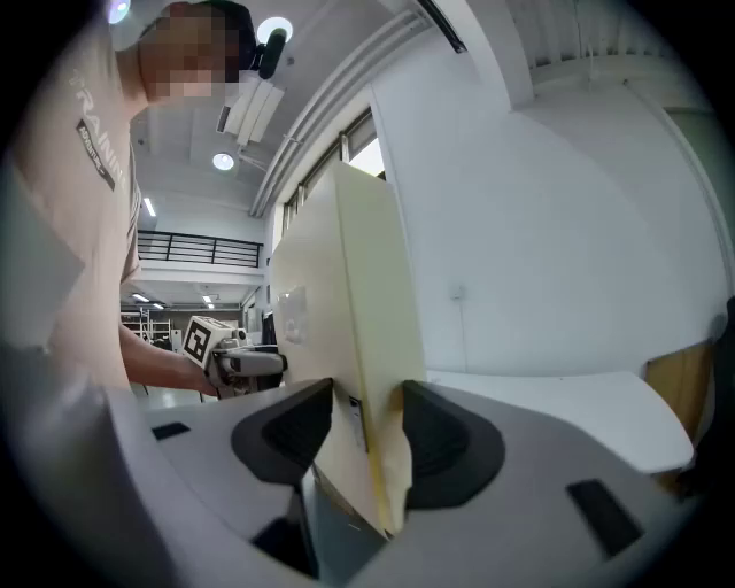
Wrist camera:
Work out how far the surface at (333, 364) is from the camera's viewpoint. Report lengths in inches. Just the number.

4.2

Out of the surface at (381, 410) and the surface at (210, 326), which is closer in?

surface at (381, 410)

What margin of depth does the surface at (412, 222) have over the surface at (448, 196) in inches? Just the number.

7.5

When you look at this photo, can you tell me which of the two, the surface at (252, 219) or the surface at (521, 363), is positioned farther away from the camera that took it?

surface at (252, 219)

